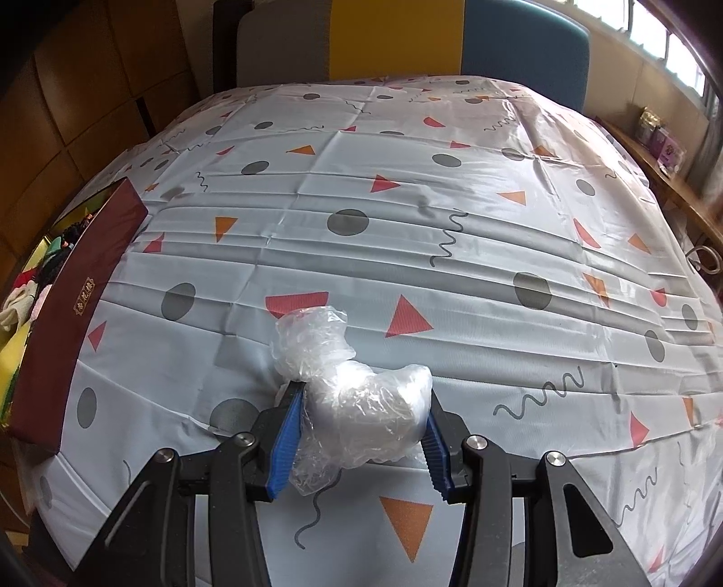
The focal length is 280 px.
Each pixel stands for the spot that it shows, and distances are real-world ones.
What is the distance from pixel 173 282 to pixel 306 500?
17.2 cm

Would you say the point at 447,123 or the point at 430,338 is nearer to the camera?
the point at 430,338

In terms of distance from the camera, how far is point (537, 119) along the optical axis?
0.872 ft

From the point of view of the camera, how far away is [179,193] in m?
0.239

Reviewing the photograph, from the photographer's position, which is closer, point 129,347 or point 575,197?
point 129,347

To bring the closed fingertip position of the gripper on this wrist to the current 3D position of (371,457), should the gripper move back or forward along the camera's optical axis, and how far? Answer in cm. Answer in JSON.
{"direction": "back", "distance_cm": 2.9}

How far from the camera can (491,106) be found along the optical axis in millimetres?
305

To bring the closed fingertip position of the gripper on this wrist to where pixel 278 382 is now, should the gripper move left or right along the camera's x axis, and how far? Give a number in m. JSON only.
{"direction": "left", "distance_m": 0.043}

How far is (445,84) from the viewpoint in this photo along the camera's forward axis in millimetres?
410

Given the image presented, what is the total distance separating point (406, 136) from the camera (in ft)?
0.915

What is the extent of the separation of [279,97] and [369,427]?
21.32 inches

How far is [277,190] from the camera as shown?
222mm

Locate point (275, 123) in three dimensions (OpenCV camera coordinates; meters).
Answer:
(-0.128, -0.292, 0.337)

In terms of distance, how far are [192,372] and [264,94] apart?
0.537m

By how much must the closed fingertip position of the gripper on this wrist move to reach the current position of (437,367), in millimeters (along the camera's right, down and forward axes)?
(39, -9, 9)

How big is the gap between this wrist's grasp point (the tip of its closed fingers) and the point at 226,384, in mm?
73

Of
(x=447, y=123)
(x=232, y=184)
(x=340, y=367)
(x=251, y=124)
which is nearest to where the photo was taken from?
(x=340, y=367)

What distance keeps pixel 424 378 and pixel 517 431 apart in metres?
0.070

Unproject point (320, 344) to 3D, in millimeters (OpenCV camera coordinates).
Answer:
(-16, 12, 112)

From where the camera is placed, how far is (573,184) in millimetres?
221

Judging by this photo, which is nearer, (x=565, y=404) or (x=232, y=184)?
(x=565, y=404)

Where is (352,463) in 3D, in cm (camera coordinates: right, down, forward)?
(-0.3, 6.1, 10.3)

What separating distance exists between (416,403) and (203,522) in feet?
0.404

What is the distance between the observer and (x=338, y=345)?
0.112 metres

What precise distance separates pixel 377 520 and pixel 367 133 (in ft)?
1.178

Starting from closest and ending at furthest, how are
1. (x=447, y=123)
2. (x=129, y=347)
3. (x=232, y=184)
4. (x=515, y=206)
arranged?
(x=129, y=347), (x=515, y=206), (x=232, y=184), (x=447, y=123)

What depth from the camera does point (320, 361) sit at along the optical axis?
109mm
